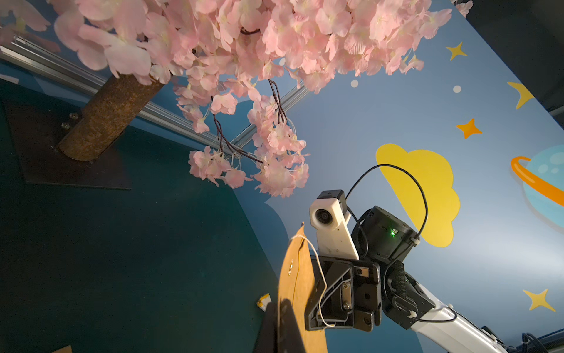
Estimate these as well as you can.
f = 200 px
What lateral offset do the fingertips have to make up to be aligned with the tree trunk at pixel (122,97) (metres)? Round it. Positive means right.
-0.22
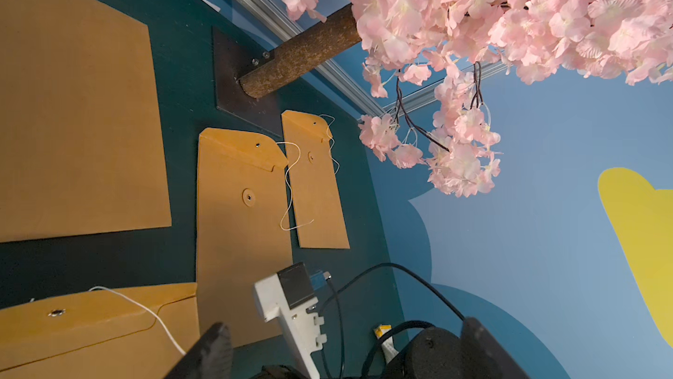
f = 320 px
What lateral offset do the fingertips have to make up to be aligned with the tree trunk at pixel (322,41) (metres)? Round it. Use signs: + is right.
-0.03
